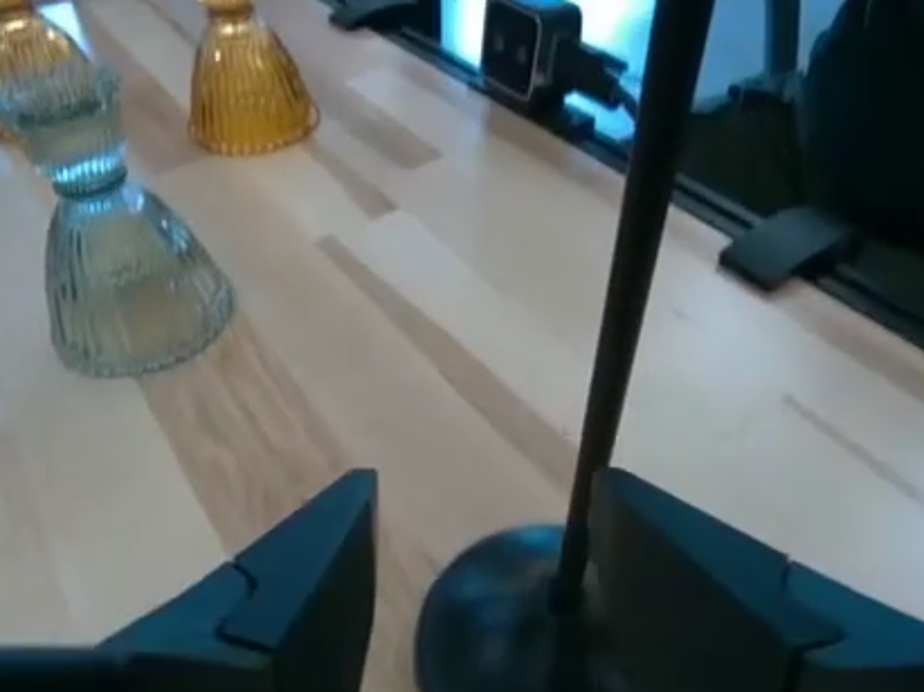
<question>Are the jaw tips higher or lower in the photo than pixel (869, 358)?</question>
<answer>Lower.</answer>
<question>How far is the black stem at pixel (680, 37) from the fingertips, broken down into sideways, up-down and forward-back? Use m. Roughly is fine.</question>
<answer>Right: 0.02 m; up: 0.06 m; back: 0.01 m.</answer>
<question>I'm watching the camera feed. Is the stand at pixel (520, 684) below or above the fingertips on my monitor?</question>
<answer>Below.</answer>
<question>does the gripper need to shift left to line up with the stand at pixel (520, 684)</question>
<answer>No.</answer>
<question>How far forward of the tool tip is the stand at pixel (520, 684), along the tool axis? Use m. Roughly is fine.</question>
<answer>0.04 m.</answer>
